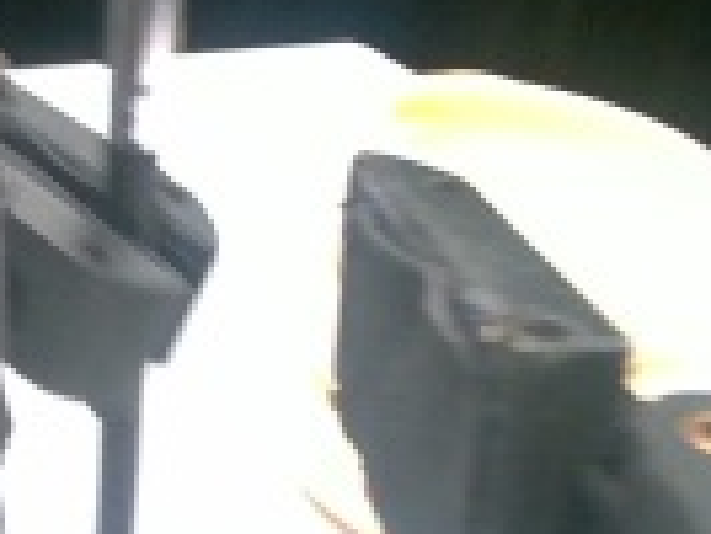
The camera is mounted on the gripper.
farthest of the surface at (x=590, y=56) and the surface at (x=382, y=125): surface at (x=590, y=56)
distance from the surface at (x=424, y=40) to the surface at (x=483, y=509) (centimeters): 156.5
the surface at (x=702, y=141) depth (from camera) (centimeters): 160.4
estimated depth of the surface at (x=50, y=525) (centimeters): 27.9
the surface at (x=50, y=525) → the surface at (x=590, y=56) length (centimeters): 139.8
